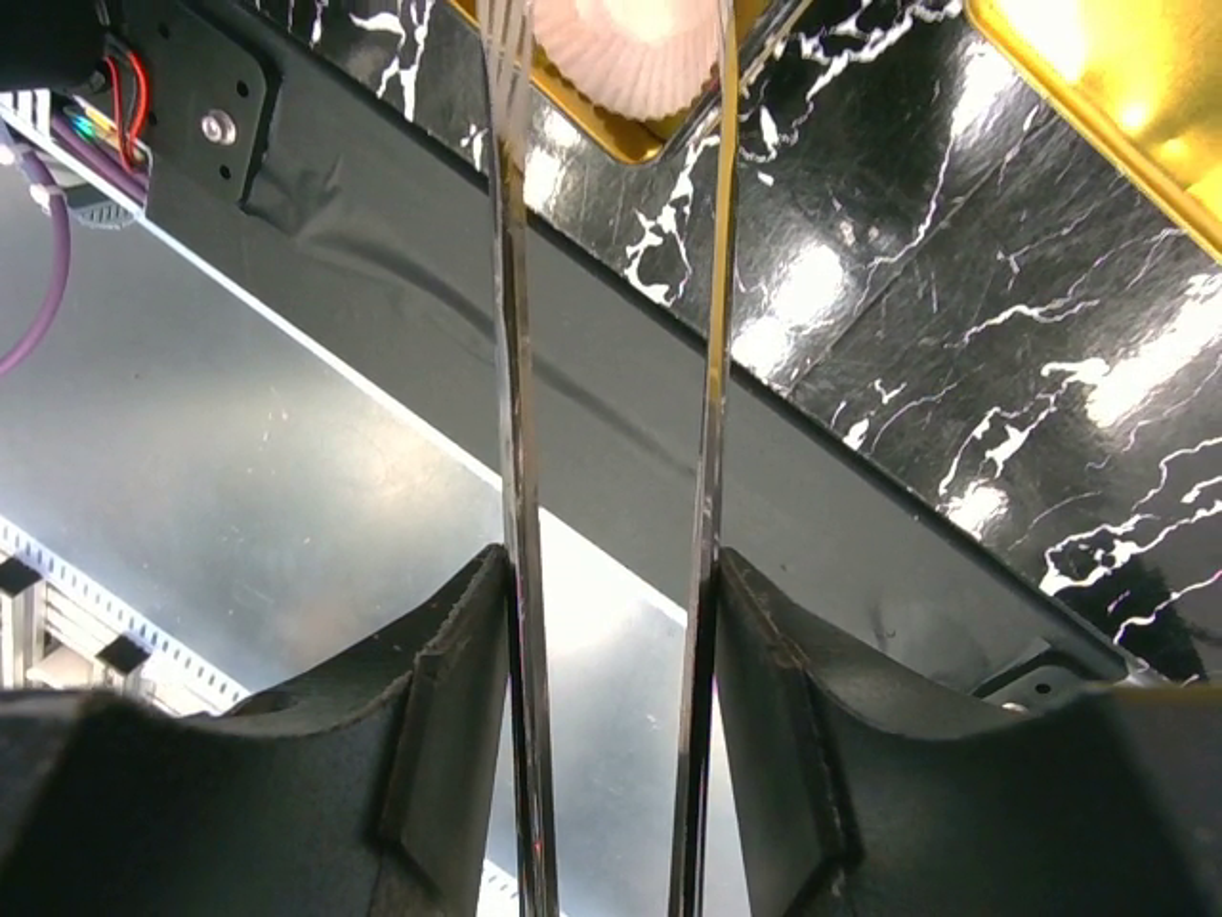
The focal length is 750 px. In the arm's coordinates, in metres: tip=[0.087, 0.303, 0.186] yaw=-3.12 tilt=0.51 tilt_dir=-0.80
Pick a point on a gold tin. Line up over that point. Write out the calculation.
Gold tin: pixel (1131, 67)
Where the gripper would land: (772, 310)
Gap right in the picture ~ 0.099 m
Gap up in the picture ~ 0.085 m
Picture right, in the arm's axes = (cos(yaw), sin(yaw)) = (cos(-3.12), sin(-3.12)) = (-1.000, -0.022)
Picture up, in the arm's axes = (-sin(yaw), cos(yaw)) = (0.022, -1.000)
Move = gap right * picture right + gap up * picture up = 0.099 * (-1.000, -0.022) + 0.085 * (0.022, -1.000) = (-0.097, -0.087) m
Target = tip + move = (0.087, 0.303) + (-0.097, -0.087) = (-0.010, 0.216) m
Distance to move = sqrt((-0.097)**2 + (-0.087)**2) = 0.130 m
Lined up to begin with (within 0.02 m)? 0.130 >= 0.02, so no
